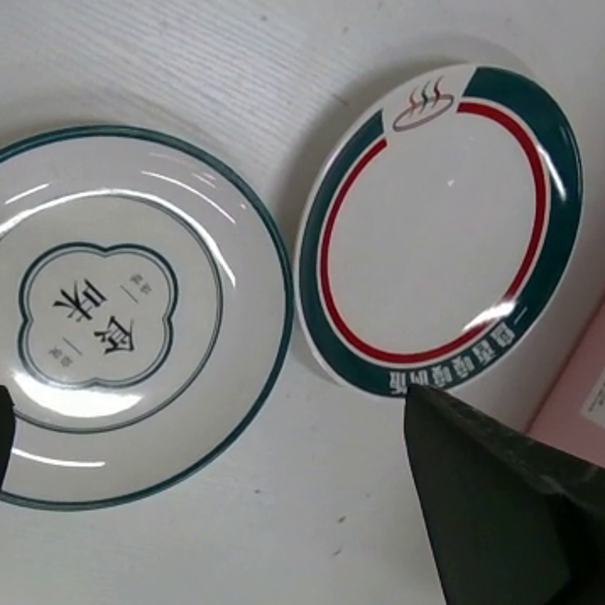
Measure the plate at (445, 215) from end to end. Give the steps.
Physical size ≈ 17.4 cm
Edges: (369, 393), (506, 72)
Apparent size = sqrt((506 - 369)^2 + (393 - 72)^2) = 349 px
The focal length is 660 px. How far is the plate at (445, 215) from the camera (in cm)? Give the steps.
Depth = focal length * physical size / apparent size = 660 * 17.4 / 349 = 32.9 cm
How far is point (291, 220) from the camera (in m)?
0.318
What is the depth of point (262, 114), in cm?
29.3
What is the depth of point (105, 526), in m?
0.348
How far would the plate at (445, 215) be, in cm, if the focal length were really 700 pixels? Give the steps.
Depth = focal length * physical size / apparent size = 700 * 17.4 / 349 = 34.9 cm
